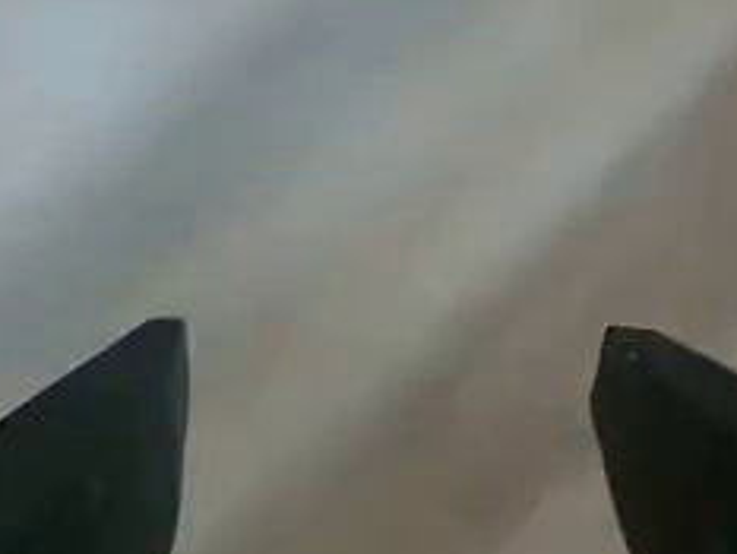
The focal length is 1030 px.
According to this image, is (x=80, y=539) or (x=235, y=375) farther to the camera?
(x=235, y=375)

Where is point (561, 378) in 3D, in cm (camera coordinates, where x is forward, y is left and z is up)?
(16.7, -3.0, -1.6)

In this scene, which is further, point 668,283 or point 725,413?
point 668,283

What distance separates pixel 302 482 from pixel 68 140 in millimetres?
63

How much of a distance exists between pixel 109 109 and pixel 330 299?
0.04 m

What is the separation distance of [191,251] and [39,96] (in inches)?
1.29

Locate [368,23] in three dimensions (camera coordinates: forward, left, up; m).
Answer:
(0.159, 0.000, 0.040)

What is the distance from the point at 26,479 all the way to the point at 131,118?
0.302 feet

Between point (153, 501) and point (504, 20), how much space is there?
10.3cm

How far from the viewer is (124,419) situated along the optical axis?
81 millimetres

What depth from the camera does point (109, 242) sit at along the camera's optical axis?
153mm

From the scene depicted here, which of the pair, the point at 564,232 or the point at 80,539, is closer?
the point at 80,539

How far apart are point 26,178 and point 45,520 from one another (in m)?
0.10

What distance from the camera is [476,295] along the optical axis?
164mm

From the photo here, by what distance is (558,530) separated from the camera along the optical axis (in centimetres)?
16.8

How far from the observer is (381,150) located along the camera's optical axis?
16.0 cm

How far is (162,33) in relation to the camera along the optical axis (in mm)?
153

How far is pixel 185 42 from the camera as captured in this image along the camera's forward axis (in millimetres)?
153

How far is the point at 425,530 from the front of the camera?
0.538 ft

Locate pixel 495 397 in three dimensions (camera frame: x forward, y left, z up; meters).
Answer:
(0.165, -0.020, -0.019)

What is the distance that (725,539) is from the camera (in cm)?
8.4
